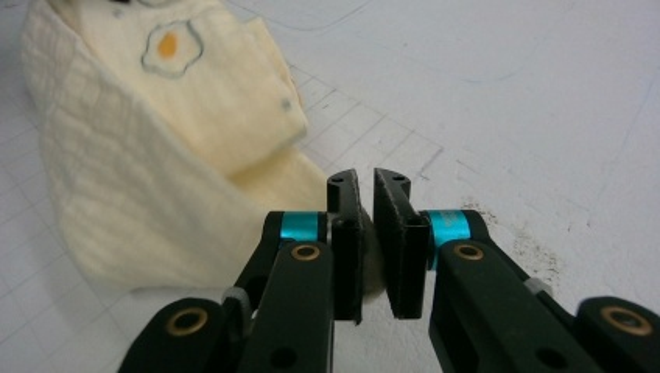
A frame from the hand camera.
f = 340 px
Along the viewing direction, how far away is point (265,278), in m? About 0.072 meters
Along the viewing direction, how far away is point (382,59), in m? About 0.237 meters
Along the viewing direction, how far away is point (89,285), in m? About 0.146 meters
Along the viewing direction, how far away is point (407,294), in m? About 0.080 meters
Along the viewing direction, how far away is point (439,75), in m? About 0.226 meters
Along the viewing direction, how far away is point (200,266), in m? About 0.115 meters
